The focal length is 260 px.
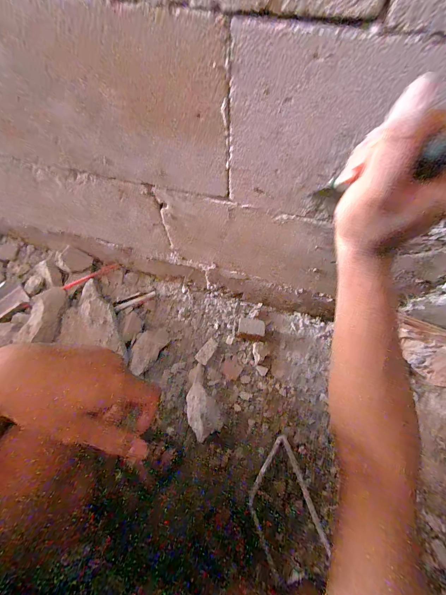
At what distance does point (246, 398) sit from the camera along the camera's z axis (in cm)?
63.0

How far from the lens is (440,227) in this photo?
32.7cm

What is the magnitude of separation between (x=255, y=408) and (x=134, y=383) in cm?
28.9

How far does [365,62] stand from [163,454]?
2.252 feet

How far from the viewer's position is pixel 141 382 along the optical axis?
62.3 cm

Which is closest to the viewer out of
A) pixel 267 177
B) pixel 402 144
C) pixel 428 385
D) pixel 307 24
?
pixel 402 144

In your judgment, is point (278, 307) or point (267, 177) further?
point (278, 307)

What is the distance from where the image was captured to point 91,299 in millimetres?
688

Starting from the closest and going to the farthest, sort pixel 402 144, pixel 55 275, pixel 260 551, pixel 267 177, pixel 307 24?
1. pixel 402 144
2. pixel 307 24
3. pixel 267 177
4. pixel 260 551
5. pixel 55 275

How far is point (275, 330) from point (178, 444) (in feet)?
1.158

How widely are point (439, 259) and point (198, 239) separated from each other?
380 mm

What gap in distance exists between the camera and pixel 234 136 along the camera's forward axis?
296 mm

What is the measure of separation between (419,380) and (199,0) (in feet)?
2.371

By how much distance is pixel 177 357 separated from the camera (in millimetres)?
672

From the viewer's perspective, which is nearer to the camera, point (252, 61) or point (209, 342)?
point (252, 61)

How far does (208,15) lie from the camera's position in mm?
210

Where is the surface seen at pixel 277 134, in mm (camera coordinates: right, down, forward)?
(58, -173, 281)

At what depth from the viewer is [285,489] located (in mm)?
549

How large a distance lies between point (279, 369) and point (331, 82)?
1.816 feet

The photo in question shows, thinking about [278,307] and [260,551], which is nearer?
[260,551]

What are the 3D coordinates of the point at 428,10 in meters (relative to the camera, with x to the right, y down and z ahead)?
(0.138, -0.193, 0.177)

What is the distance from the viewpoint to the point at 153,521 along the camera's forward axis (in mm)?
505

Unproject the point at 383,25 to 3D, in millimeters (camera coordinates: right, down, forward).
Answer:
(115, -195, 190)
